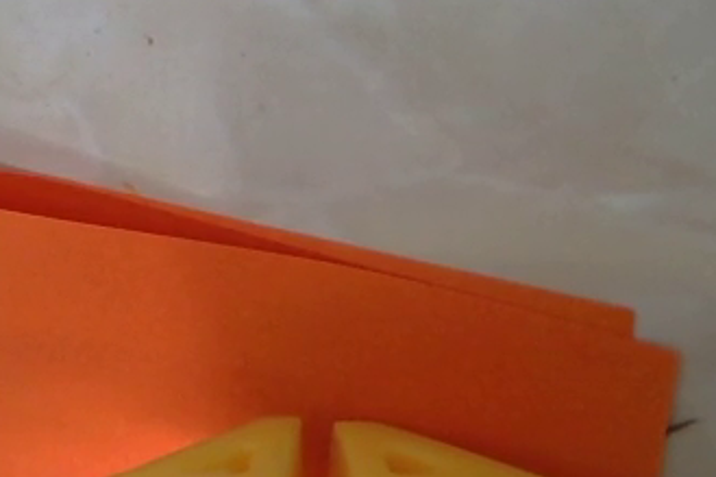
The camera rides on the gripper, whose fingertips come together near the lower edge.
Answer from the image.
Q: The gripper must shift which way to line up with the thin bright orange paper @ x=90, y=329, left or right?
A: left
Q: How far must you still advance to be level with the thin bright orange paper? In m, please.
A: about 0.014 m
